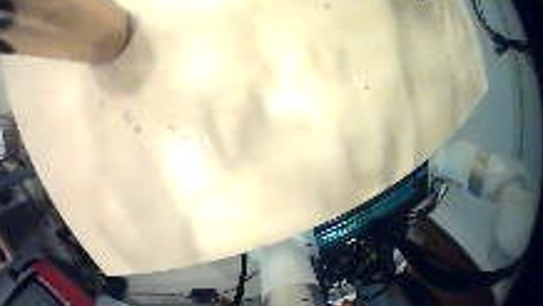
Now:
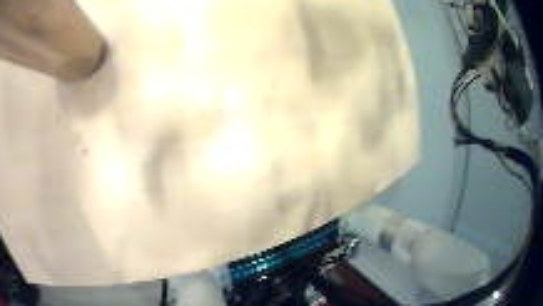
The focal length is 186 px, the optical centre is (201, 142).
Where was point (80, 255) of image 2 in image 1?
[154, 238]
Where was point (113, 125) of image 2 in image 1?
[159, 97]
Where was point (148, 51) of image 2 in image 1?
[175, 9]
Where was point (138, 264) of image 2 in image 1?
[216, 239]
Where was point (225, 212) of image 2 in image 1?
[303, 169]
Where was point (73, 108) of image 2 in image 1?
[115, 88]
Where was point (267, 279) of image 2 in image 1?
[355, 242]
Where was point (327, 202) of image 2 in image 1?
[412, 143]
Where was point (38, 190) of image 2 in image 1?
[101, 181]
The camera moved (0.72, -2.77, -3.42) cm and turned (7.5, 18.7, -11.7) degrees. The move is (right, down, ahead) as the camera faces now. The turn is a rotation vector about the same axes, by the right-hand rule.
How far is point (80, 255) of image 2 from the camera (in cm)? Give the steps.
In image 1: (154, 238)
Lens distortion: too large to triangulate
Estimated depth ≈ 28.1 cm
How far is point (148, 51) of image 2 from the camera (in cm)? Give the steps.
In image 1: (175, 9)
Lens distortion: too large to triangulate
Estimated depth ≈ 27.0 cm
